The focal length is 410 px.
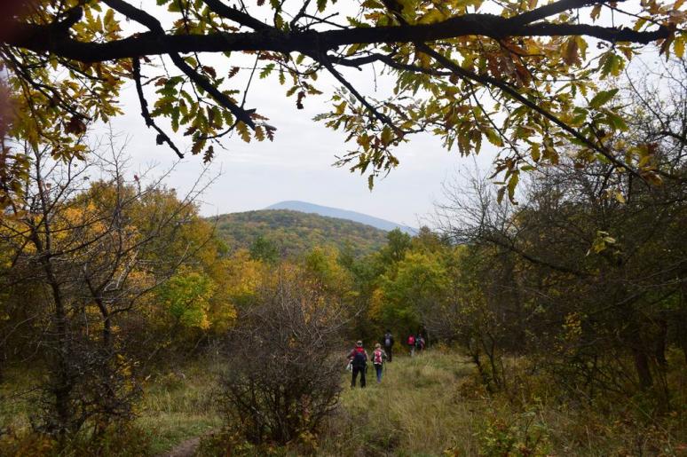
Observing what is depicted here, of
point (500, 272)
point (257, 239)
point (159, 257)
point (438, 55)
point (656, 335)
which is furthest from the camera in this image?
point (257, 239)

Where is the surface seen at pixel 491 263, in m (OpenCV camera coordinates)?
(3.60, 0.84, 9.91)

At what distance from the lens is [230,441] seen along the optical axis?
6133 mm

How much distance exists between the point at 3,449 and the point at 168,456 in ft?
7.29

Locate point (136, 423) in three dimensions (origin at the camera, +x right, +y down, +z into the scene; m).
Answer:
(-3.77, 3.55, 7.40)

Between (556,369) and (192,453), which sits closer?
(192,453)

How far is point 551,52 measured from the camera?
1628 millimetres

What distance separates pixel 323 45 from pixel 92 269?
5370 mm

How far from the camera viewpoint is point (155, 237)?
512 cm

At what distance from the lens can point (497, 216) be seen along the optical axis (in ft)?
35.1

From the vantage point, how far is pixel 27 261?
4250 millimetres

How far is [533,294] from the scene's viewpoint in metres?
8.36

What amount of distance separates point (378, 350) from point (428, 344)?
82.0ft

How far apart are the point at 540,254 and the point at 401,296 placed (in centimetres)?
2778

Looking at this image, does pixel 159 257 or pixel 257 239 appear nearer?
pixel 159 257

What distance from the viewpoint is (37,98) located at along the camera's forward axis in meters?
2.57

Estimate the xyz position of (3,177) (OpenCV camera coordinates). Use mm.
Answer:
(-2191, -326, 2625)

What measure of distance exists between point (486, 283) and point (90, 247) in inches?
342

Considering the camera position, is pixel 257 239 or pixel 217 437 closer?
pixel 217 437

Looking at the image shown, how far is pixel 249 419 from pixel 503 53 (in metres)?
6.75

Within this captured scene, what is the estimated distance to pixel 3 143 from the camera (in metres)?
1.54

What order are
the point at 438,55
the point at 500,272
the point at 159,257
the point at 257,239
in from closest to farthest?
1. the point at 438,55
2. the point at 159,257
3. the point at 500,272
4. the point at 257,239

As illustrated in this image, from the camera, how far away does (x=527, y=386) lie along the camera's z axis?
9453 mm
